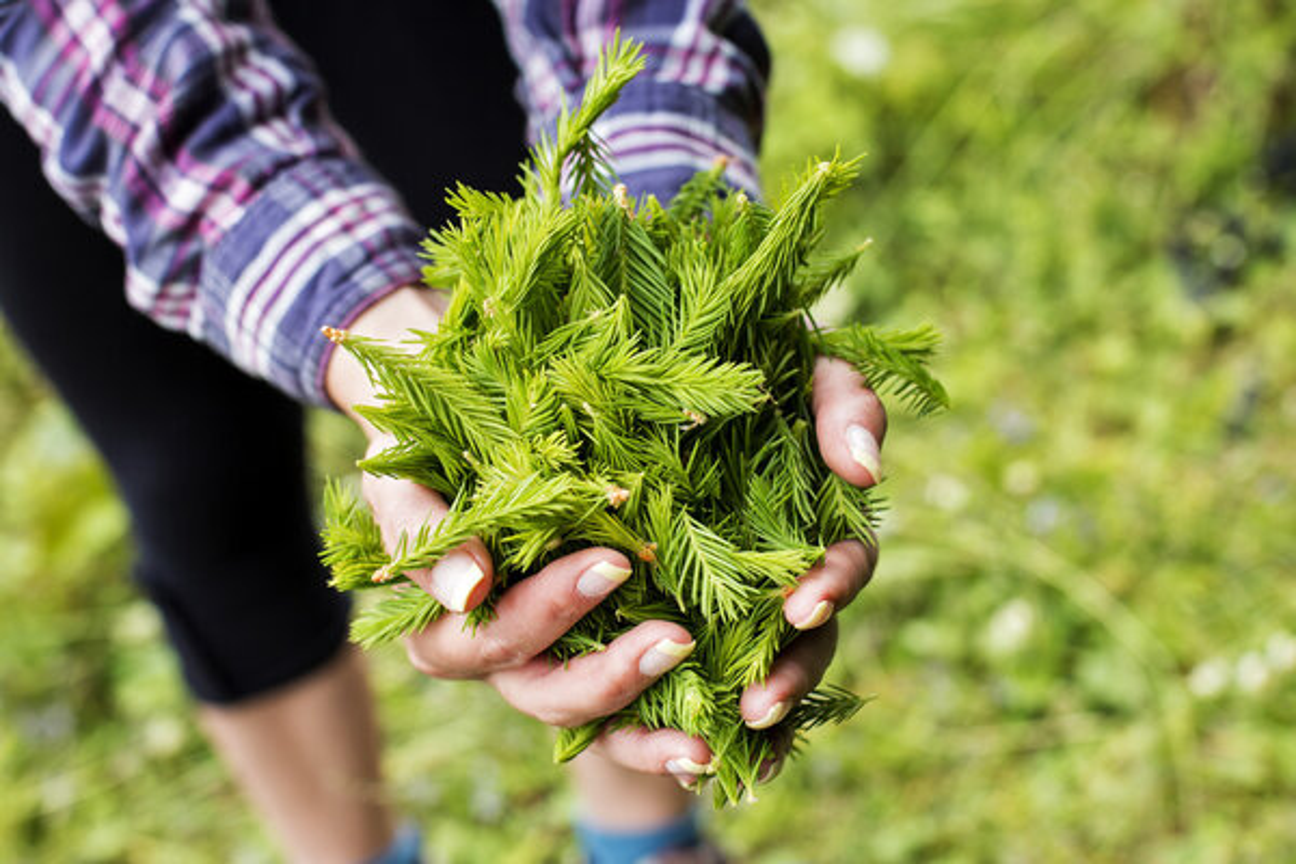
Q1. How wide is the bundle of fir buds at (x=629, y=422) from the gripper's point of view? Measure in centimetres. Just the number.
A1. 18.5

